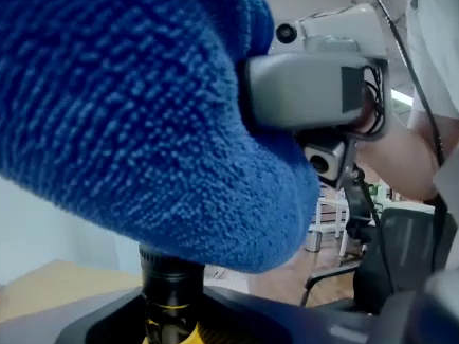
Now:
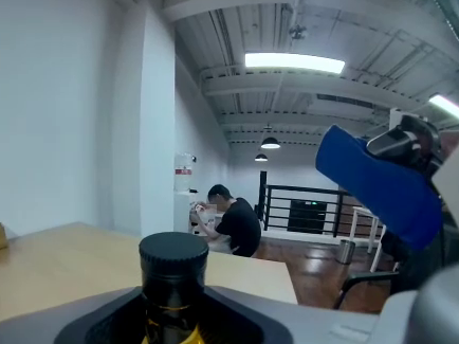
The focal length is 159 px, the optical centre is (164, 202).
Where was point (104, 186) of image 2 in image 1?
[76, 219]
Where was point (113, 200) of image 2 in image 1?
[87, 230]
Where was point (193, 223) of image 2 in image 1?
hidden
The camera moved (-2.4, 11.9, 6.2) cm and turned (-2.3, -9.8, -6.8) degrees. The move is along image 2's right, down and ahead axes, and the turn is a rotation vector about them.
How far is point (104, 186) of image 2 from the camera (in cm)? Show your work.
Same point in image 1: (76, 219)
Lens distortion: too large to triangulate
Depth by eye ≈ 104.4 cm
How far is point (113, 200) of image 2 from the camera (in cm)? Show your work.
Same point in image 1: (87, 230)
Lens distortion: too large to triangulate
Depth by eye ≈ 110.7 cm
